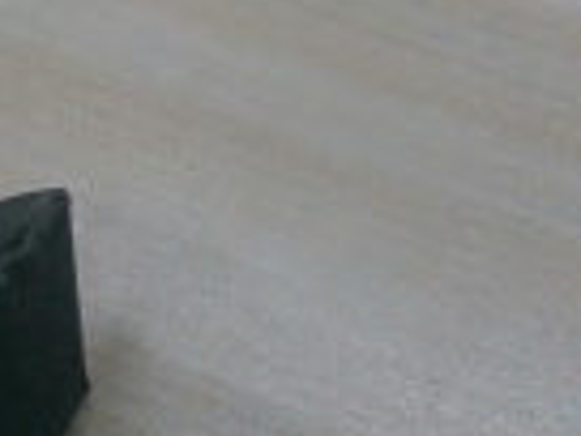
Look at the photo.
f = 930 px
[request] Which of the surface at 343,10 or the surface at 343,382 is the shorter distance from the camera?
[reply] surface at 343,382
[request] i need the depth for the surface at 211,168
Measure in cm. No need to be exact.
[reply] 12
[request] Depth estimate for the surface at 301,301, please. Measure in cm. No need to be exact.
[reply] 11
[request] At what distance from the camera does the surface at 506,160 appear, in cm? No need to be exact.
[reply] 12
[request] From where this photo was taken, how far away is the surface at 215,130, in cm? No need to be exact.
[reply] 12
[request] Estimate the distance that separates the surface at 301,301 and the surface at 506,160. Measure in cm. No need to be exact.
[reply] 3
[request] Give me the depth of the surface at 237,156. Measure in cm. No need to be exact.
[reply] 12
